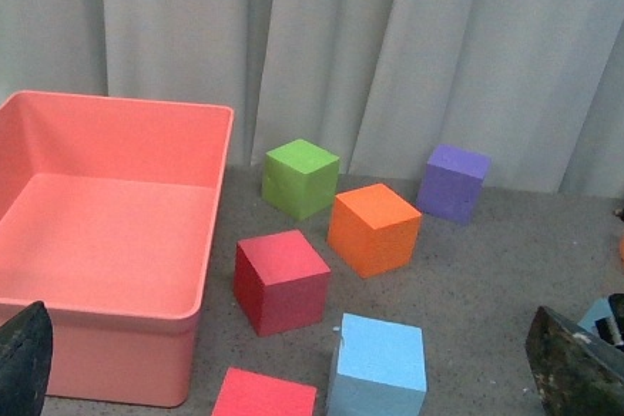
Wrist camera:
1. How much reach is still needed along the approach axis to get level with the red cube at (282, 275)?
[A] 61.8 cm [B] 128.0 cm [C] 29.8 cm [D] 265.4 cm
C
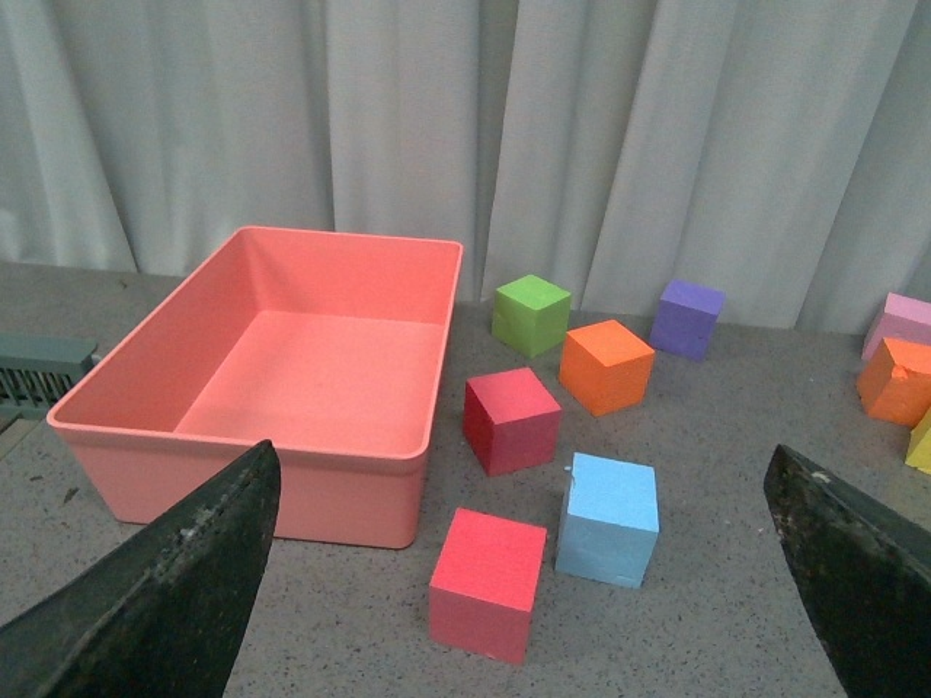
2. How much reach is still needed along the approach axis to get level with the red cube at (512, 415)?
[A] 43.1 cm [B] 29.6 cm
B
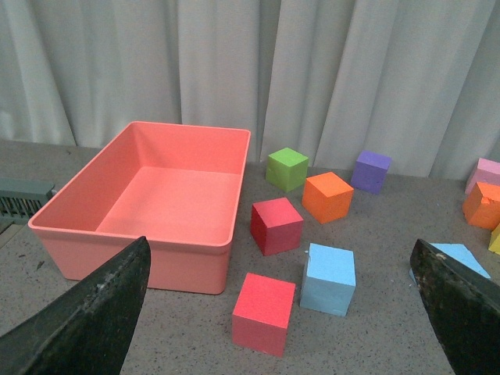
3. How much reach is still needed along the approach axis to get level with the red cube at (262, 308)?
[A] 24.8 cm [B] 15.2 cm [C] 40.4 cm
B
